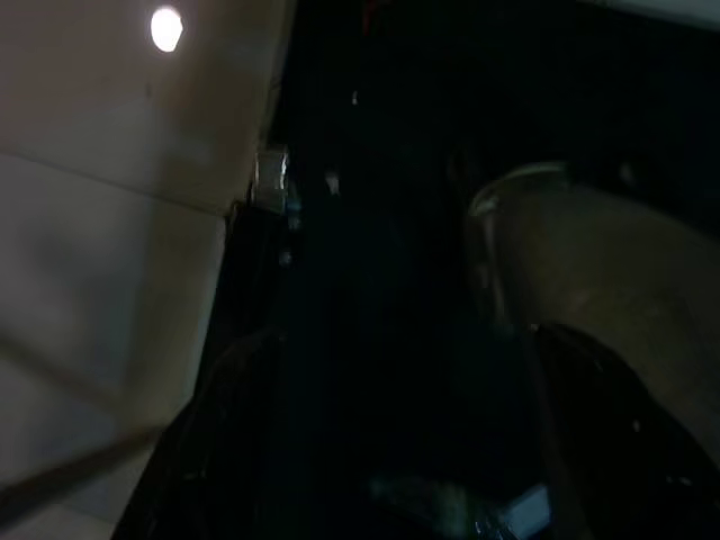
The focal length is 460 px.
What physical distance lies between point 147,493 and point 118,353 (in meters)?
0.903

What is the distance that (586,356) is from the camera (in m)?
0.090

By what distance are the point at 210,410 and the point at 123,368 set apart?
2.958ft

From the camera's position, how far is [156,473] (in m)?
0.067

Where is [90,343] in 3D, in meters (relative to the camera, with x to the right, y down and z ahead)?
(-0.511, 0.141, 0.854)

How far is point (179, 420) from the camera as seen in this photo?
0.076 meters

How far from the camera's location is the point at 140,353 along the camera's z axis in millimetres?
846

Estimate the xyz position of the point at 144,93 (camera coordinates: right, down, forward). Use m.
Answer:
(-0.369, -0.293, 0.770)

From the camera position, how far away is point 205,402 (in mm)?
78

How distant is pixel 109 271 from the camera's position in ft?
2.723

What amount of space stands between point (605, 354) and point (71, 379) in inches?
39.57

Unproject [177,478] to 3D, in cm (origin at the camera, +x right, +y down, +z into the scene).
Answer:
(-2.7, 3.0, 6.6)

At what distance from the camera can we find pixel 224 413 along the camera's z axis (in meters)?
0.075

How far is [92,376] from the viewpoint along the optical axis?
86.3cm

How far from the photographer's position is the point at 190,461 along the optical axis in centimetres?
6.8
